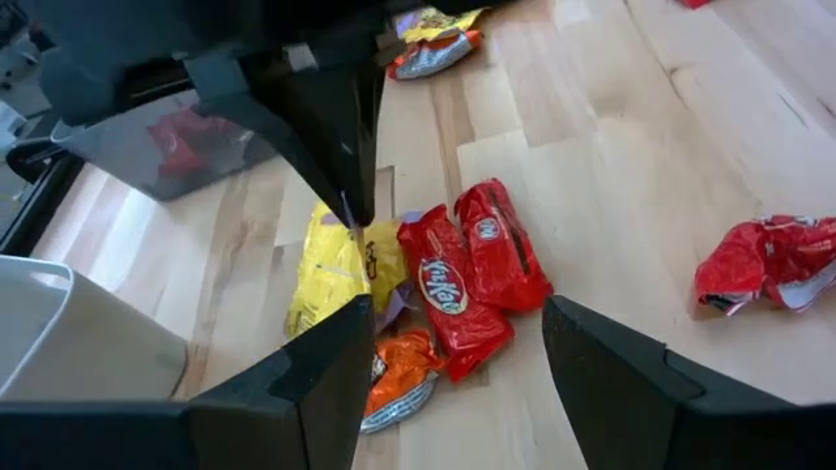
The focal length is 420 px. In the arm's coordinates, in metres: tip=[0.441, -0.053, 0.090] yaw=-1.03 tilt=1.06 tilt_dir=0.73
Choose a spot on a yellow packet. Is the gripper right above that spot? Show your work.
Yellow packet: pixel (434, 26)
Spot straight below the gripper: (514, 413)
Gap right in the picture ≈ -0.018 m
Gap up in the picture ≈ 0.290 m
Picture right, in the arm's axes = (cos(yaw), sin(yaw)) = (cos(-1.03), sin(-1.03)) = (0.515, -0.857)
Picture up, in the arm's axes = (-sin(yaw), cos(yaw)) = (0.857, 0.515)
Move = gap right * picture right + gap up * picture up = -0.018 * (0.515, -0.857) + 0.290 * (0.857, 0.515) = (0.239, 0.165) m
Goal = tip + move = (0.441, -0.053) + (0.239, 0.165) = (0.680, 0.112) m
Length of the move = sqrt(0.239^2 + 0.165^2) = 0.290 m
Lined up (within 0.02 m)? 0.290 >= 0.02, so no
